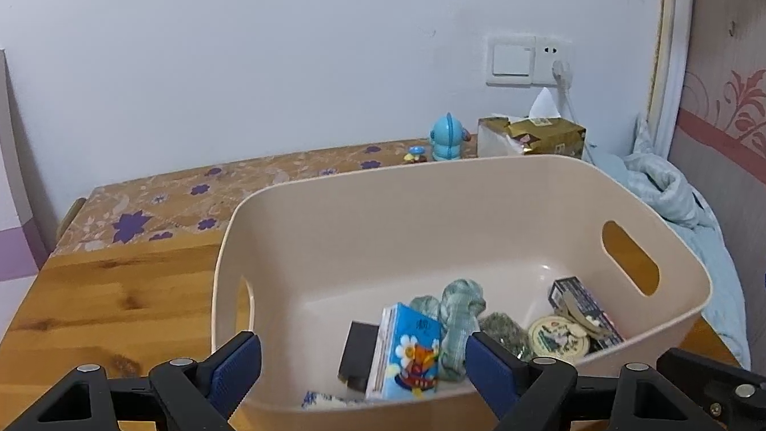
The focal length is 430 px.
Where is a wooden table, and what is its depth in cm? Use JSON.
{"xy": [108, 303], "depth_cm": 39.1}
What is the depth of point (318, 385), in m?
0.309
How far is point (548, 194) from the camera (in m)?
0.357
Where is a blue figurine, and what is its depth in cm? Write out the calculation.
Position in the image: (449, 137)
Endpoints: (429, 136), (466, 136)
Apparent size = 466 - 429 = 37 px
Real size ≈ 5.3 cm
Depth = focal length * real size / apparent size = 430 * 5.3 / 37 = 61.6 cm
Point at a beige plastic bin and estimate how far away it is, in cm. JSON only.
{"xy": [480, 171], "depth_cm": 34.3}
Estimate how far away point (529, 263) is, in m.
0.390
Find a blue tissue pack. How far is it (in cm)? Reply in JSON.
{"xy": [409, 354], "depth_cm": 26.3}
